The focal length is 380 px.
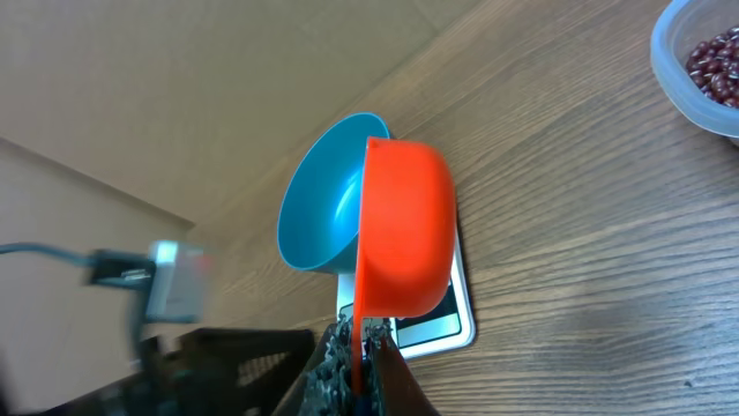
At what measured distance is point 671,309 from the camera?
0.222 meters

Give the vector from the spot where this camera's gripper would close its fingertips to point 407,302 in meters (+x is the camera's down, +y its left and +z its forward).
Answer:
(-0.010, -0.011, 0.002)

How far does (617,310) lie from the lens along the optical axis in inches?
9.50

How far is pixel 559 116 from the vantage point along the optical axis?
0.335 m

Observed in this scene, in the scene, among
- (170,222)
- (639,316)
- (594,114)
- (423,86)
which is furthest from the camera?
(170,222)

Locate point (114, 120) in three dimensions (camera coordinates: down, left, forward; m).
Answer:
(-0.162, 0.477, 0.705)

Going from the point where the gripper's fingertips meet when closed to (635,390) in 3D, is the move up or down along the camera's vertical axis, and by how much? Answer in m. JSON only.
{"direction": "down", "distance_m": 0.073}

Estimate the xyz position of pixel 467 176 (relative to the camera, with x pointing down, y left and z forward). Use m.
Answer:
(-0.031, -0.103, 0.383)

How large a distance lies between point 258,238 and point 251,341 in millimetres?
476

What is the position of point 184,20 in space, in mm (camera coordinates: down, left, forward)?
(-270, 264, 540)

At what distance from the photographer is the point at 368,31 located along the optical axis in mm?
544

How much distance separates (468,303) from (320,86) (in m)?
0.453

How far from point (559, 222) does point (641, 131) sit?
0.089 m

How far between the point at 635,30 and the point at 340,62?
1.279 feet

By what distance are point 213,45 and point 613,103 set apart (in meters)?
0.538

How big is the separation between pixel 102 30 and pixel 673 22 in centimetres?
68.7

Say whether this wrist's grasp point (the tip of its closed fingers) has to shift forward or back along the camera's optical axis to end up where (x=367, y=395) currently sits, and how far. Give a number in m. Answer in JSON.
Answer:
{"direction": "back", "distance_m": 0.022}

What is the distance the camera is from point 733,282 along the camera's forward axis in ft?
0.681

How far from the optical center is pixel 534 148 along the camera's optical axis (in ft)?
1.115

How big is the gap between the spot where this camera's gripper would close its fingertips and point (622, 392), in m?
0.213

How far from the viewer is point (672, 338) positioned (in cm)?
21.6

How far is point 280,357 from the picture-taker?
242 millimetres

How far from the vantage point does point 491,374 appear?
0.925 ft

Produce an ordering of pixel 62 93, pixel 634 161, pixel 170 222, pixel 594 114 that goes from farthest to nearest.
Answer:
pixel 170 222
pixel 62 93
pixel 594 114
pixel 634 161

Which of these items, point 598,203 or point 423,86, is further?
point 423,86

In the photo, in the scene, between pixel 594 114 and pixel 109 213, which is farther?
pixel 109 213

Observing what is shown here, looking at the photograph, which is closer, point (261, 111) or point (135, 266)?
point (135, 266)
